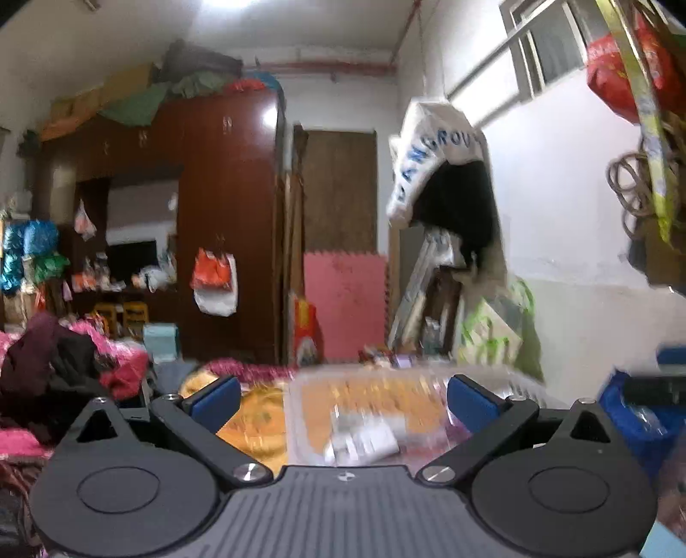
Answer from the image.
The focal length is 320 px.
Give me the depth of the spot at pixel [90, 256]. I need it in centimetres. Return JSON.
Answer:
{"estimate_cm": 229.6}
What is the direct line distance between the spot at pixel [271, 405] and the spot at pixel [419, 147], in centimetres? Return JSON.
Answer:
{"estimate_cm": 109.4}
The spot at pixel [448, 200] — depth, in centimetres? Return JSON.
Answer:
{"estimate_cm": 119.3}
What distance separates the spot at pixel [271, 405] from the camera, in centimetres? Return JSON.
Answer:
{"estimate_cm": 101.0}
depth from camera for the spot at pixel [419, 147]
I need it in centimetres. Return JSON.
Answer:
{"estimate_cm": 111.3}
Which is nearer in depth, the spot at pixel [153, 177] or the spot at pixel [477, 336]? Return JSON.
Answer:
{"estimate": "spot at pixel [477, 336]"}
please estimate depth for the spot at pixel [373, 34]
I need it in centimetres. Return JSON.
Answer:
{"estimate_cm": 209.4}
